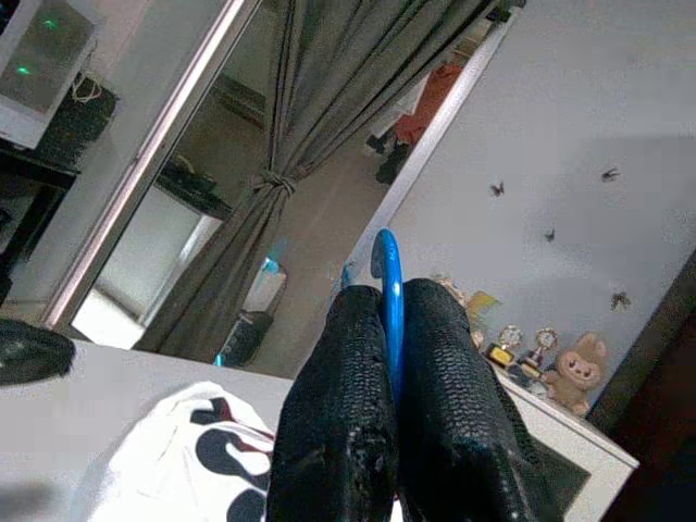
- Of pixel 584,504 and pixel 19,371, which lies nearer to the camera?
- Pixel 19,371, by the look of it.
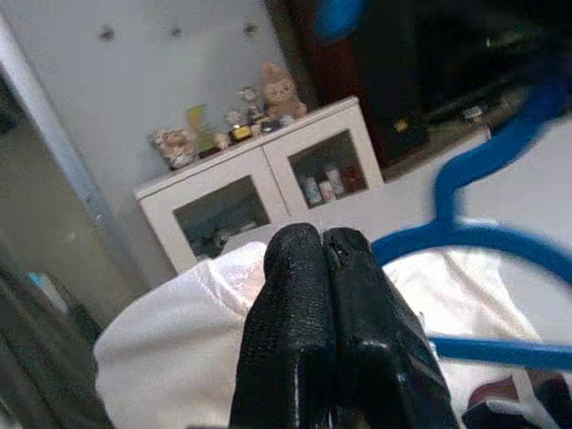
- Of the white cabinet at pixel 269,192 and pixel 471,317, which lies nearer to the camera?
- Pixel 471,317, by the look of it.
